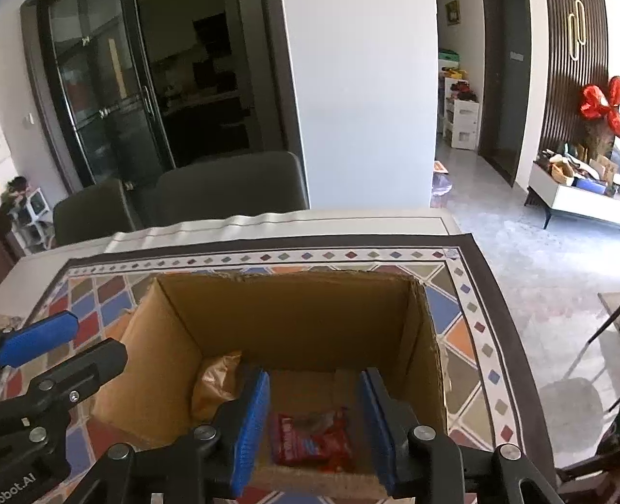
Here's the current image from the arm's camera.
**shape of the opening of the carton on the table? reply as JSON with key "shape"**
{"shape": "rectangular"}

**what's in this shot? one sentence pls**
A gripper camera view of an open box holding a couple of shiny packets, on a table in a home with chairs and a hallway behind.

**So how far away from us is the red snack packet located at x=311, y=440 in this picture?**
~9.3in

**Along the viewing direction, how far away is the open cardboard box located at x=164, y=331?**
~10.0in

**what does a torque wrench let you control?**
how tightly a fastener is turned

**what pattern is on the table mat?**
It has a multicoloured diamond pattern with a border of small diamonds.

